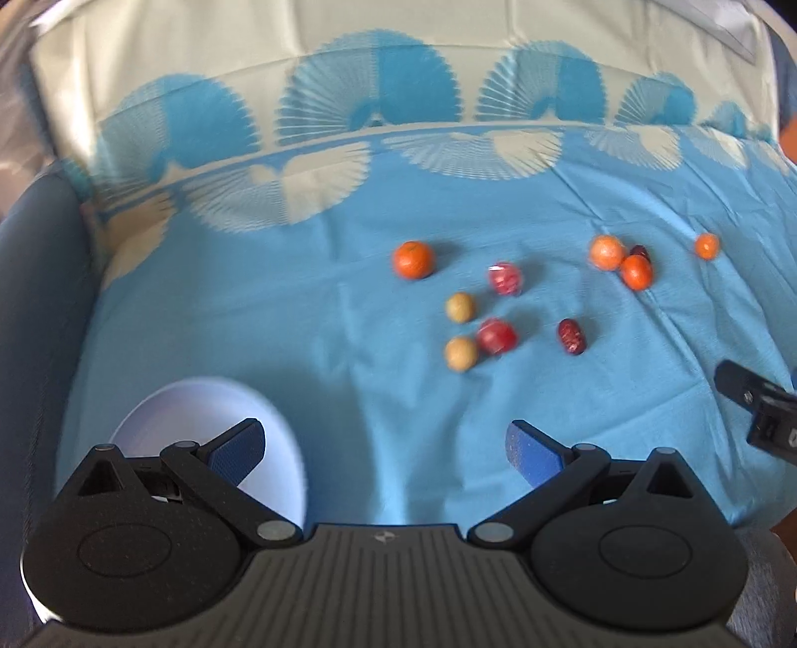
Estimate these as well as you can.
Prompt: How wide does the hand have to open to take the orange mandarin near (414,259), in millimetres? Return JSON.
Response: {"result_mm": 40}

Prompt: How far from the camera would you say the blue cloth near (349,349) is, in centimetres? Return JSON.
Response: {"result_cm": 31.9}

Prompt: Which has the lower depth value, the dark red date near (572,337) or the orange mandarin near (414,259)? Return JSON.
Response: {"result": "dark red date"}

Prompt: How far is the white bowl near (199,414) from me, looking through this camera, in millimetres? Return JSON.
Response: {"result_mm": 278}

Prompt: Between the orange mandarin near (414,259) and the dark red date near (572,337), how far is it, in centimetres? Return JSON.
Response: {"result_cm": 15.8}

